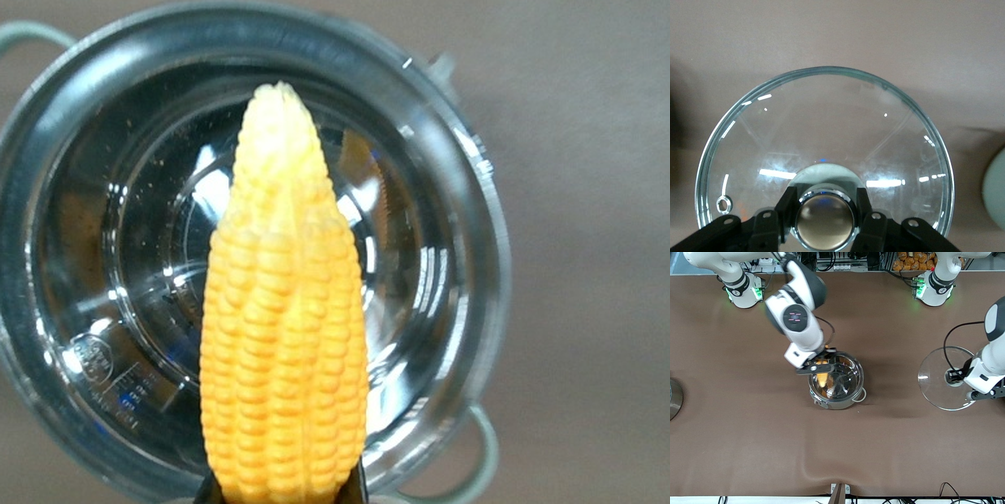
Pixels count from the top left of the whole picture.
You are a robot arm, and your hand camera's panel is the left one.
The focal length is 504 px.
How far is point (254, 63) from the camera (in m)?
0.213
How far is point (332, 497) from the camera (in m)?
0.129
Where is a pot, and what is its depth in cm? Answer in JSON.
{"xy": [99, 366], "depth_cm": 26.8}
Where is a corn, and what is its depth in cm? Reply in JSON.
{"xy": [283, 340], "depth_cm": 11.8}
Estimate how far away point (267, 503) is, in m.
0.126
